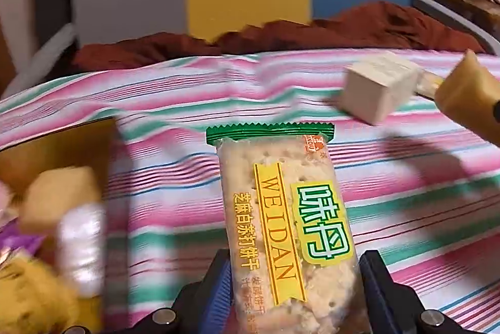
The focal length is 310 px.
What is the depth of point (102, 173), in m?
0.262
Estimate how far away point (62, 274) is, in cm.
16.0
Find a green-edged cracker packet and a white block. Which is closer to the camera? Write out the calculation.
Green-edged cracker packet: pixel (294, 259), depth ≈ 10.7 cm
White block: pixel (381, 82), depth ≈ 29.6 cm
Compare the depths: 10.7 < 29.6
Answer: green-edged cracker packet
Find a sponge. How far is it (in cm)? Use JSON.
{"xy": [469, 93], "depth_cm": 24.3}
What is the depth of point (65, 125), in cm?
31.6
